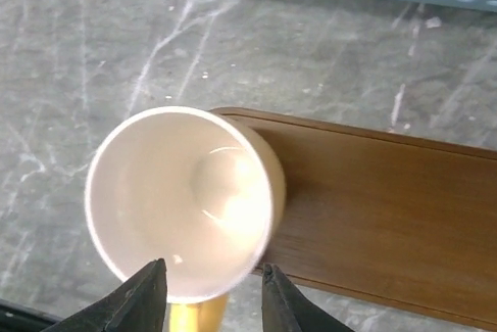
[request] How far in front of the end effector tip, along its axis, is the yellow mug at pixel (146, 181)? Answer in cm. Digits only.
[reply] 7.2
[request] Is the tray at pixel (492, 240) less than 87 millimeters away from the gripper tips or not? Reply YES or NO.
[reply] NO
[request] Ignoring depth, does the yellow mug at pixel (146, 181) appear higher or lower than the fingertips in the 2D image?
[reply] higher
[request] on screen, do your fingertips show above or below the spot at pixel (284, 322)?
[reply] above
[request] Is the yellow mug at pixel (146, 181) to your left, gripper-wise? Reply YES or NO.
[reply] YES
